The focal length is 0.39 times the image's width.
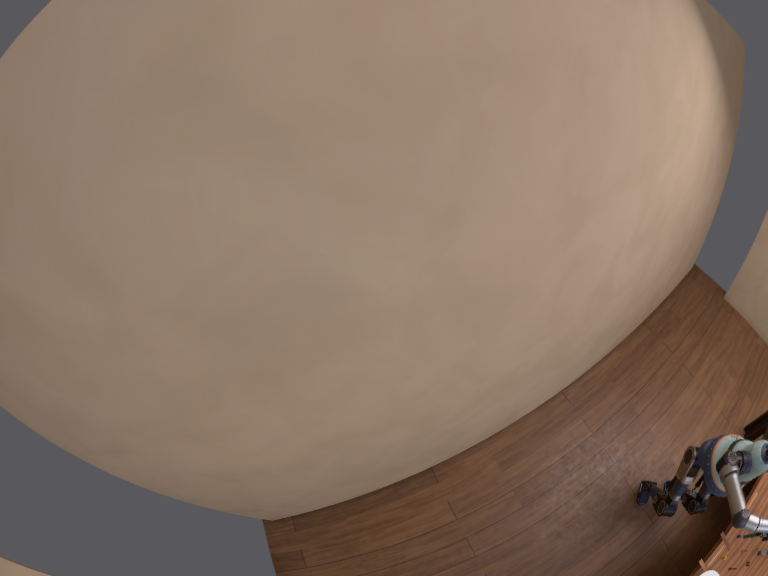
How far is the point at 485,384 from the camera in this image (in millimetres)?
1233

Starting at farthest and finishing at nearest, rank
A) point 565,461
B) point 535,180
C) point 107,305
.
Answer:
point 565,461, point 535,180, point 107,305

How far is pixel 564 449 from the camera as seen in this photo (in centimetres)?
169.0

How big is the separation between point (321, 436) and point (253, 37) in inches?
46.21

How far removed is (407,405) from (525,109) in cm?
102.8

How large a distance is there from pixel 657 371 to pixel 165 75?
3.266 meters

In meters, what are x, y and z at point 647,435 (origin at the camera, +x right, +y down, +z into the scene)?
(2.054, 1.150, 1.463)

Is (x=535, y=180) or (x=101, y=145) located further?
(x=535, y=180)

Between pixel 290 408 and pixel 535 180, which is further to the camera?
pixel 290 408

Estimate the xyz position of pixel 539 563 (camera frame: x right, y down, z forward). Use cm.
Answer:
(103.0, 182.5, 116.6)

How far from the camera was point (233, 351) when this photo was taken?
623 mm

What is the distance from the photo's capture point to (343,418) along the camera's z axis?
976 millimetres

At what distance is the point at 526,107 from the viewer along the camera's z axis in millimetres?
496

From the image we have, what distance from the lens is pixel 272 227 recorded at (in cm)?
48.8

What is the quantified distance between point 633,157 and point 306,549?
298.5 cm

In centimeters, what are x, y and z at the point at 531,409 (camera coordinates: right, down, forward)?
(113.0, 93.1, 195.8)

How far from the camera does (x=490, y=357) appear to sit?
3.539 feet

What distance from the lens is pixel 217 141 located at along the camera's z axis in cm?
36.5

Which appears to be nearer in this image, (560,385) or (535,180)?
(535,180)

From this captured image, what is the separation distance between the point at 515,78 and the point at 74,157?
31.98 inches

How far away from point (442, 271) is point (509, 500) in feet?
6.231

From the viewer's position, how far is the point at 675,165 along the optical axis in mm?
839

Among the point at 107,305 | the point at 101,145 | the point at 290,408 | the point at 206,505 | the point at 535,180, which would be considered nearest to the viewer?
the point at 101,145
